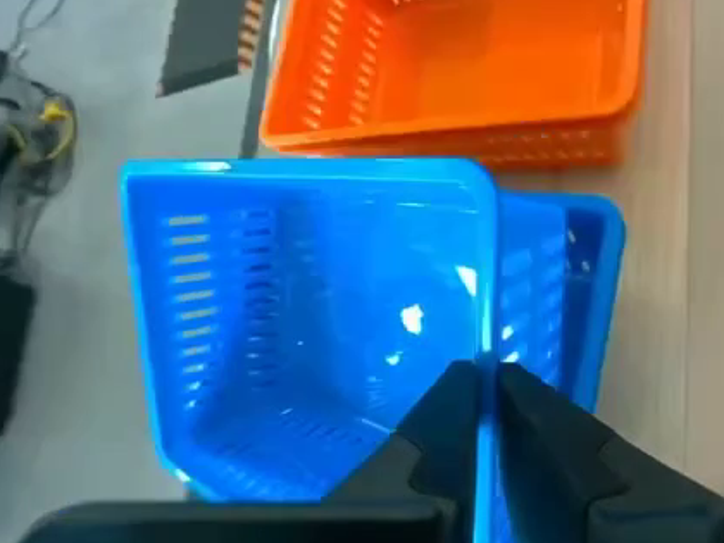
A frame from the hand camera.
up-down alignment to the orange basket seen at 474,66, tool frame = 6 centimetres up.
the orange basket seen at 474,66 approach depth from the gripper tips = 22 centimetres.
